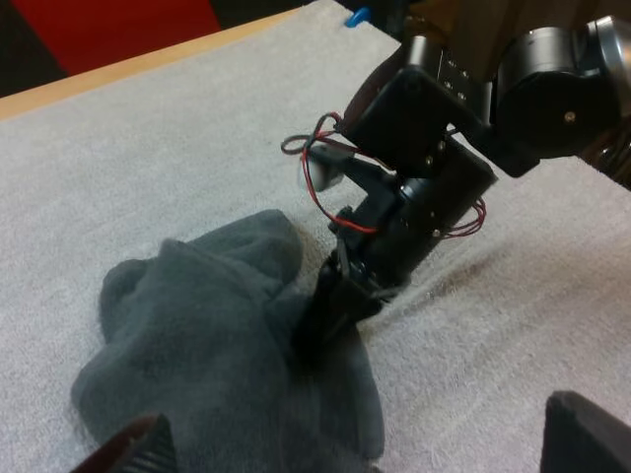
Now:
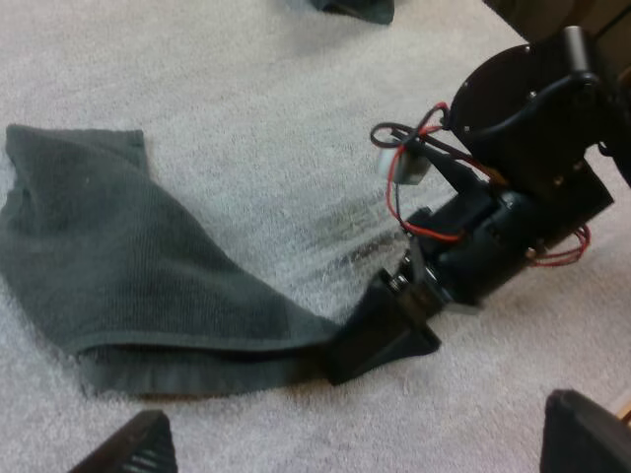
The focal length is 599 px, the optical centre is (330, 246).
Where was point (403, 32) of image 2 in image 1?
hidden
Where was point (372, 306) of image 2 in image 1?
moved
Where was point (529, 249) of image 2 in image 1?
moved
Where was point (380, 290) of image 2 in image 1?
moved
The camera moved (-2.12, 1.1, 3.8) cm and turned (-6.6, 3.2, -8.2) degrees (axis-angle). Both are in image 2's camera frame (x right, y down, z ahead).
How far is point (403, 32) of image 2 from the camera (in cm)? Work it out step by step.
Same point in image 1: hidden, so can't triangulate
Depth ≈ 61.1 cm
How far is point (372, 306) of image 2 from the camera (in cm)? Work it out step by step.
Same point in image 1: it moved, so can't triangulate
Depth ≈ 34.4 cm
